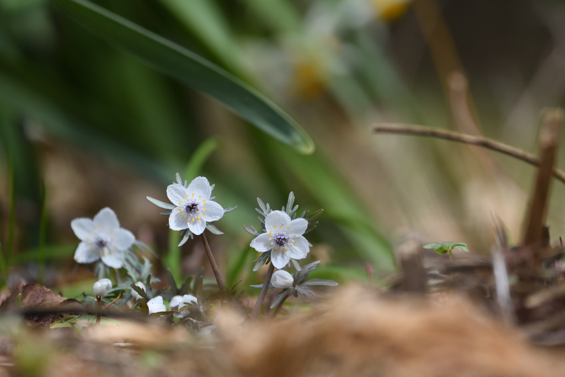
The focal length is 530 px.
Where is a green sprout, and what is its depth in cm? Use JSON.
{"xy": [447, 248], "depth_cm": 17.3}
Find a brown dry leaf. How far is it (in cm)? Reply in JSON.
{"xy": [39, 297], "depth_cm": 18.4}
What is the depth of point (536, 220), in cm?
16.3
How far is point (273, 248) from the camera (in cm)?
16.4
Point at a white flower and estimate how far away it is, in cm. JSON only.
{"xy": [101, 239], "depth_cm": 18.2}
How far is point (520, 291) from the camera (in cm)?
14.7
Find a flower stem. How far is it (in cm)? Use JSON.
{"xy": [214, 265], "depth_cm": 17.1}
